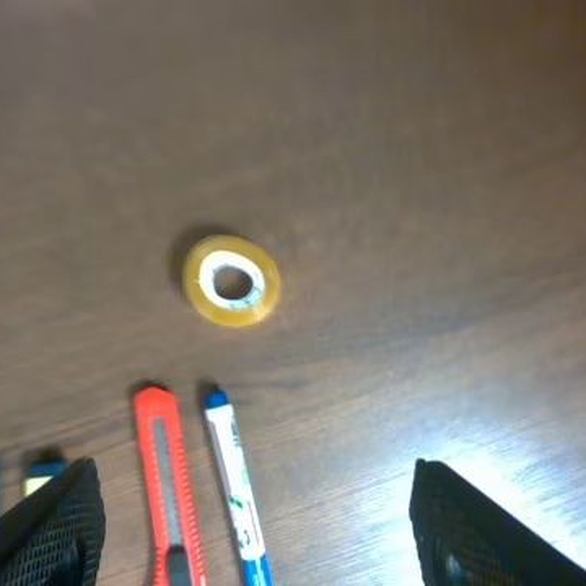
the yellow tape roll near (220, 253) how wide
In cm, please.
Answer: Roughly 5.9 cm.
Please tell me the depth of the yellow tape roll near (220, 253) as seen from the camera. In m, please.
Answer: Roughly 0.319 m.
